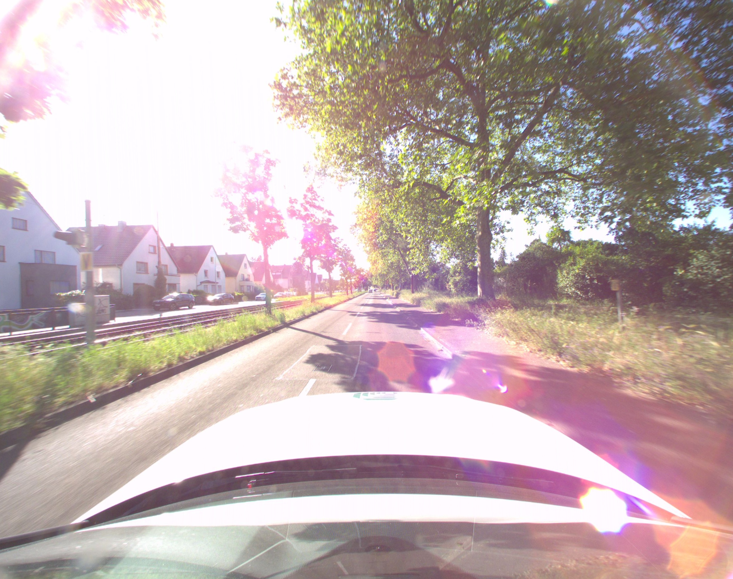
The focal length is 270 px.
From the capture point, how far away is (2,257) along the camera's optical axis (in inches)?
882

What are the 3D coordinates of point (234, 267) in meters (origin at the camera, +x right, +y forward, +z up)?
(-31.00, 61.99, 4.58)

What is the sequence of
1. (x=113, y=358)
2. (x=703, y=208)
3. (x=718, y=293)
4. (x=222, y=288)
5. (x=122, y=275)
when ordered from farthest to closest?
(x=222, y=288)
(x=122, y=275)
(x=703, y=208)
(x=718, y=293)
(x=113, y=358)

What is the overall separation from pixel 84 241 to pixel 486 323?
49.6 m

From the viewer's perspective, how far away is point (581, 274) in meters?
14.0

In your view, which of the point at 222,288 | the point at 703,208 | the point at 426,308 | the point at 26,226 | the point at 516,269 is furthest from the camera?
the point at 222,288

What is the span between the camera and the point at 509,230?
16.7 metres

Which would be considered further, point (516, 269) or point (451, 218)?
point (516, 269)

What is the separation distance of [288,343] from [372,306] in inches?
610

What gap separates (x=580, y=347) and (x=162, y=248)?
4901 centimetres

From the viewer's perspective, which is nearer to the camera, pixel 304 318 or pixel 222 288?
pixel 304 318

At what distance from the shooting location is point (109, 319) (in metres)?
14.5

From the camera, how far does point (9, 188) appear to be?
386 centimetres

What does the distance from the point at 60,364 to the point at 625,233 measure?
23.0 m

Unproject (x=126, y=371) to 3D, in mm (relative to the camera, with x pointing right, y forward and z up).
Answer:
(-4208, 4713, -1425)

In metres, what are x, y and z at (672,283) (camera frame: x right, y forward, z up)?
(10.47, 9.53, 0.16)

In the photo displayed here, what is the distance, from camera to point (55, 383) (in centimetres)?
389

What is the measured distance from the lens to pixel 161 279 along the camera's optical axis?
31677mm

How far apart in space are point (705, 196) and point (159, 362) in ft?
62.2

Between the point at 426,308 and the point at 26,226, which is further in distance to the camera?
the point at 26,226

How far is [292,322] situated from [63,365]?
8670 mm

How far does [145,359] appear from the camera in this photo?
5122mm

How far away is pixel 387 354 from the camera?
20.7ft
